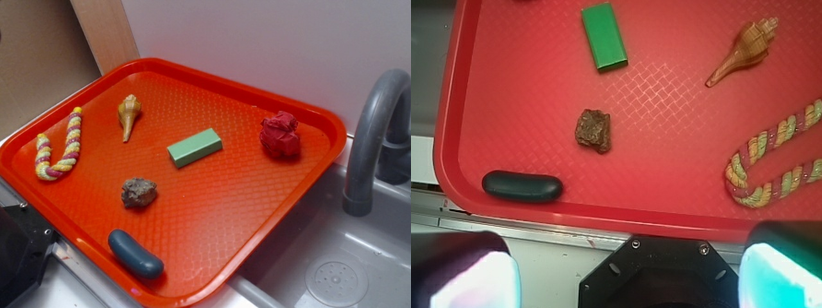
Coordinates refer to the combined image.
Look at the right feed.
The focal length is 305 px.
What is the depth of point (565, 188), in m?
0.280
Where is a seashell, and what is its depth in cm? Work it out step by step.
Location: (744, 53)
Endpoints: (733, 46), (758, 63)
Size in the image = √((758 − 733)² + (63 − 46)²) = 30 px
Actual size ≈ 2.8 cm
Depth = focal length × actual size / size in the image = 305 × 2.8 / 30 = 28.5 cm
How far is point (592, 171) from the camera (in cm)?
28.0
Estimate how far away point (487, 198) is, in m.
0.277
